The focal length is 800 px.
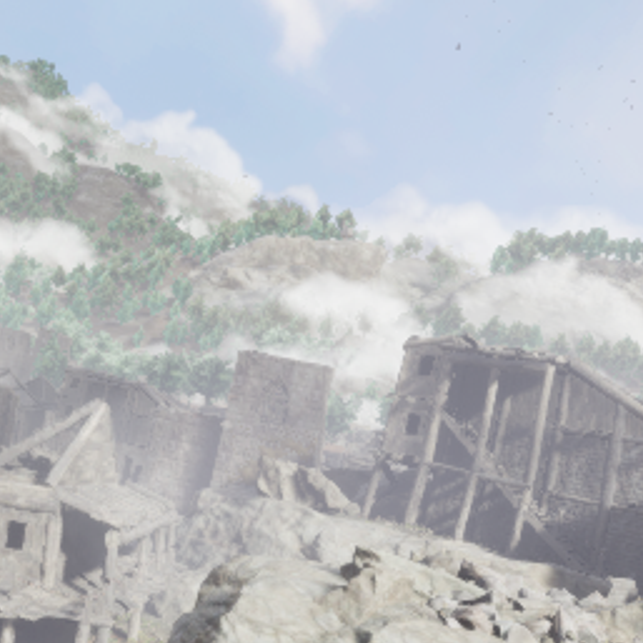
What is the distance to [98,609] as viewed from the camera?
870 inches

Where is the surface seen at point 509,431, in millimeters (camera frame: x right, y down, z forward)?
(8342, 5390, 37884)

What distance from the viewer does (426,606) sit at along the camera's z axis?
40.1ft

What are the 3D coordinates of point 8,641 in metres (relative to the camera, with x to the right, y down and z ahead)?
(-8.94, 9.23, 20.90)

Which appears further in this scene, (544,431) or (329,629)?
(544,431)

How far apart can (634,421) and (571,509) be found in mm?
4466

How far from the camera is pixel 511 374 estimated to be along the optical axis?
38478mm

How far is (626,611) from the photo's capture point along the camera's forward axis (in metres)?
14.2

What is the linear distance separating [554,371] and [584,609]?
21703 millimetres

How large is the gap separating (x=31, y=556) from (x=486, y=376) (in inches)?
919

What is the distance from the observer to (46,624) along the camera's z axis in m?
23.1

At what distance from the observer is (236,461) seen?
49.8 meters

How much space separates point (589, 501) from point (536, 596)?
22.5 metres

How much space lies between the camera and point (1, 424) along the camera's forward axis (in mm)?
48652

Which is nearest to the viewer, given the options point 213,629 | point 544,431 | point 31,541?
point 213,629

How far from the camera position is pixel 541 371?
117 feet

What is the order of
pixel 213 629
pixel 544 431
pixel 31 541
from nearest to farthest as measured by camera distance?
pixel 213 629 < pixel 31 541 < pixel 544 431

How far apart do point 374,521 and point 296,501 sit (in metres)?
3.52

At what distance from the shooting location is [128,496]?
30.2 m

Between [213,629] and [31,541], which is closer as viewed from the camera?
[213,629]

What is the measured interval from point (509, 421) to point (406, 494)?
594 centimetres

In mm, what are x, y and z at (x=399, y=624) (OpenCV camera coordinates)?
(1063, 4363, 11145)
